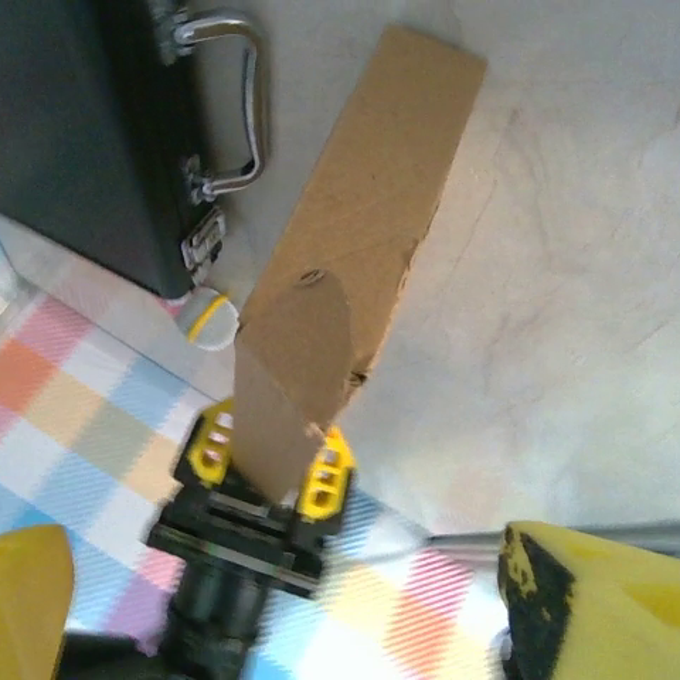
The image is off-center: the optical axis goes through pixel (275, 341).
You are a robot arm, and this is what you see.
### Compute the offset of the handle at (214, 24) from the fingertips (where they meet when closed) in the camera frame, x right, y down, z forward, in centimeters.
(-2.7, -16.9, 14.1)

